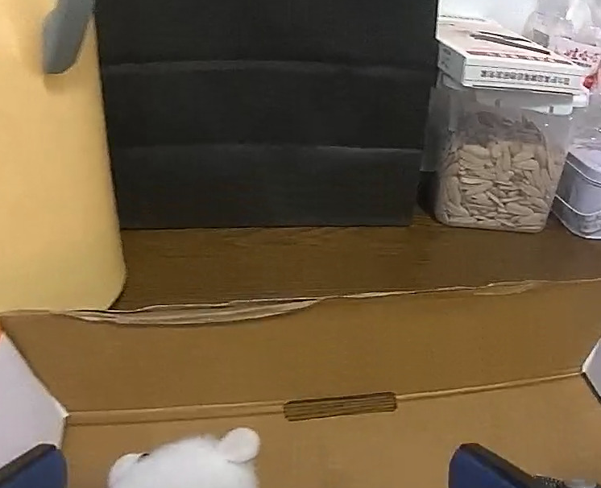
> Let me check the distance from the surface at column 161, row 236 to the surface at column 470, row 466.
35.9cm
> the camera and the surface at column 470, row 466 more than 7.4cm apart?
yes
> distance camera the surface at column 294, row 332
27.2cm
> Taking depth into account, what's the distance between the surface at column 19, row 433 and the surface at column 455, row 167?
35.5cm
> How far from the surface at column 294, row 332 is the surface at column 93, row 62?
18.2cm
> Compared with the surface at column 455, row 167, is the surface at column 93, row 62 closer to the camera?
yes
